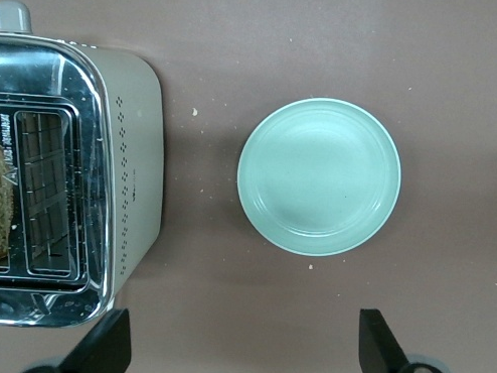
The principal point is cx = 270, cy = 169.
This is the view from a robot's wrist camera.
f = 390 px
Question: Using the camera axes x right, y down, z forward, what are the x, y, z coordinates of the toaster in mm?
Answer: (-195, 7, 351)

